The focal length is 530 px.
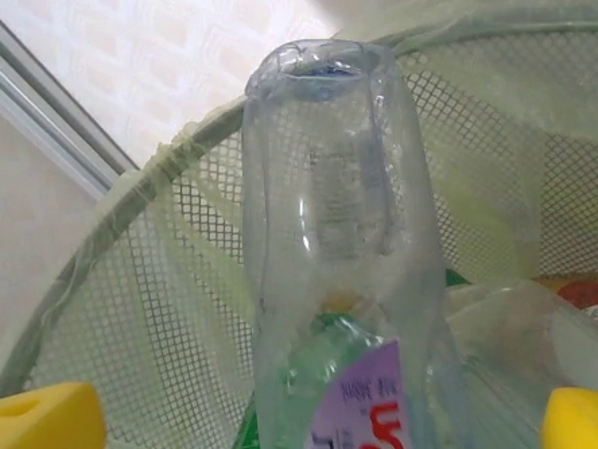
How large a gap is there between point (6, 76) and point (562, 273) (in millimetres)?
405

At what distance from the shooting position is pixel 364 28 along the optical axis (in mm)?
184

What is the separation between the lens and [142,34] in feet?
1.204

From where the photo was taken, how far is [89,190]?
1.635 feet

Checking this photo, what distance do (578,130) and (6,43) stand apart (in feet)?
1.295

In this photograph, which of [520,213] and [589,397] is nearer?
[589,397]

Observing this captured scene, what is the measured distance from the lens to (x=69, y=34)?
0.383m

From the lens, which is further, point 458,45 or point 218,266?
point 218,266

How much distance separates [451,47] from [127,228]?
12.4 centimetres

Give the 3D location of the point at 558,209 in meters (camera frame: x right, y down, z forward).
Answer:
(0.101, -0.006, 0.201)

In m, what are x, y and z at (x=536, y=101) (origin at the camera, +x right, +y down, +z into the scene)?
(0.077, -0.040, 0.169)

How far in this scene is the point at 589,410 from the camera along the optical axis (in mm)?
79

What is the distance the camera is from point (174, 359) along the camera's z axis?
206 millimetres

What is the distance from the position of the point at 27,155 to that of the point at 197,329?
313 mm

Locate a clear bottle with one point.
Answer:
[333,264]

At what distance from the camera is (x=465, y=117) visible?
0.608 feet

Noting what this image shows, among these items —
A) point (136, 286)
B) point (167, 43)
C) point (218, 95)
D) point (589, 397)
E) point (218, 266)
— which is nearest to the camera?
point (589, 397)

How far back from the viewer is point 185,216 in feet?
0.633
